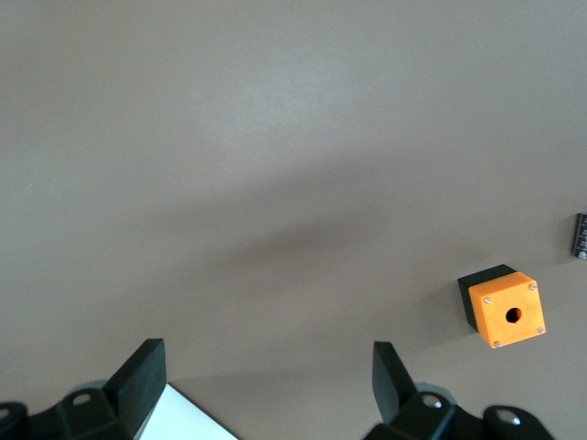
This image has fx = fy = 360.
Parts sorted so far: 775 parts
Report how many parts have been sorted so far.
So far, 775 parts have been sorted.

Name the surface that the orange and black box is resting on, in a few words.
a plain grey surface

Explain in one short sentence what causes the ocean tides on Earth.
Tides are caused mainly by the gravitational pull of the Moon, with a smaller effect from the Sun.

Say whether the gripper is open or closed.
The gripper is open, with its two black fingers spread apart.

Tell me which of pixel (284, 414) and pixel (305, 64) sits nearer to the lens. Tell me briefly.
Pixel (305, 64).

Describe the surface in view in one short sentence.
It is a smooth, plain grey surface with soft shadows across it.

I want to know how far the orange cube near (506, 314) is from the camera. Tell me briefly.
Around 0.468m.

